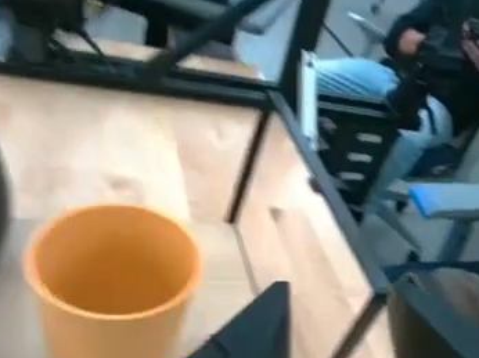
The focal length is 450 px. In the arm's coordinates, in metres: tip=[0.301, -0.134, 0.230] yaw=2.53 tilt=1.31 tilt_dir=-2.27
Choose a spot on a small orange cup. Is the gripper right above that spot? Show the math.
Small orange cup: pixel (114, 292)
Where the gripper would land: below the picture
Gap right in the picture ≈ -0.083 m
Gap up in the picture ≈ 0.114 m
Picture right, in the arm's axes = (cos(yaw), sin(yaw)) = (cos(2.53), sin(2.53)) = (-0.819, 0.574)
Picture up, in the arm's axes = (-sin(yaw), cos(yaw)) = (-0.574, -0.819)
Move = gap right × picture right + gap up × picture up = -0.083 × (-0.819, 0.574) + 0.114 × (-0.574, -0.819) = (0.003, -0.141) m
Goal = tip + move = (0.301, -0.134) + (0.003, -0.141) = (0.304, -0.275) m
Distance to move = √(0.003² + (-0.141)²) = 0.141 m
Lined up (within 0.02 m)? 0.141 ≥ 0.02, so no
